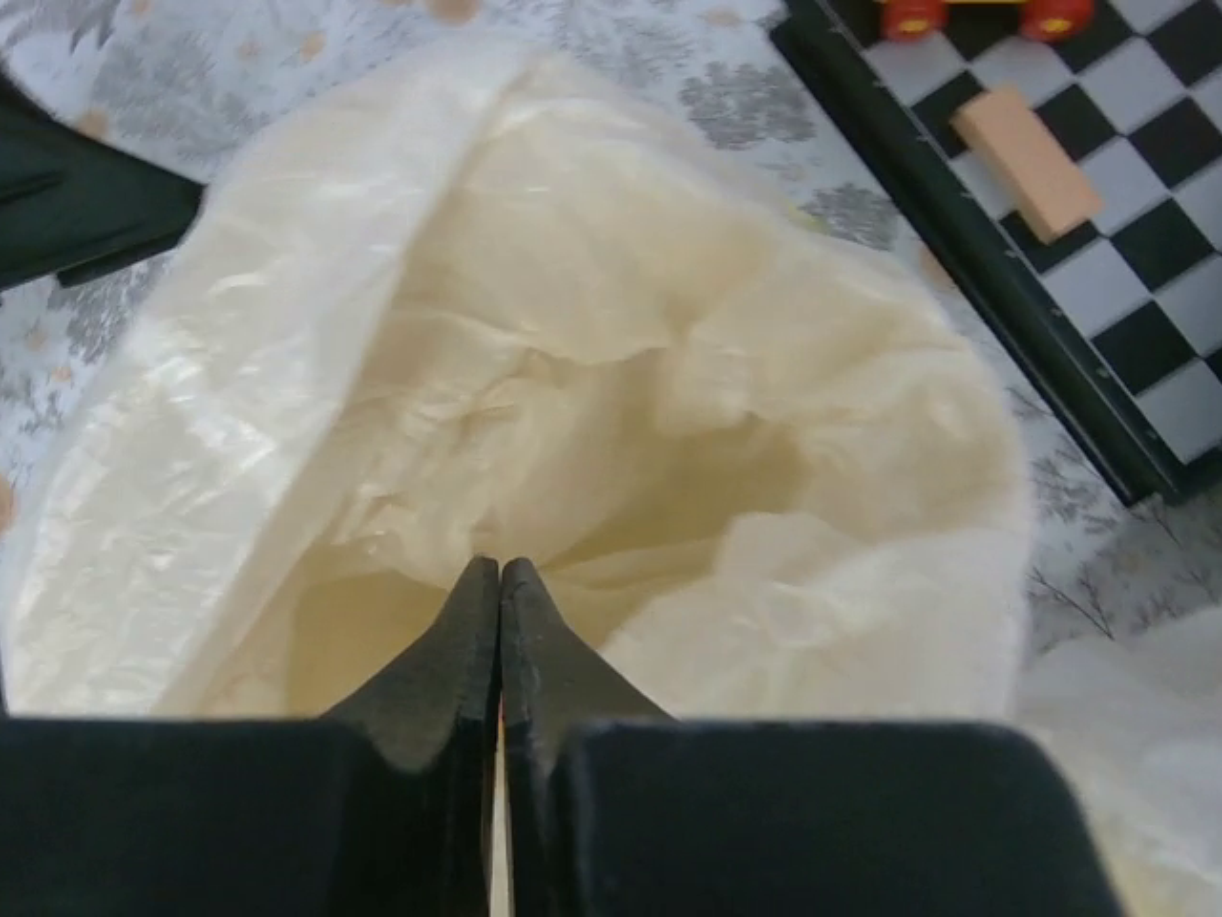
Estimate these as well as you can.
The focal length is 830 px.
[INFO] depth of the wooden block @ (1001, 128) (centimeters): 38.6
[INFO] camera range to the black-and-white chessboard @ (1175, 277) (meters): 0.385
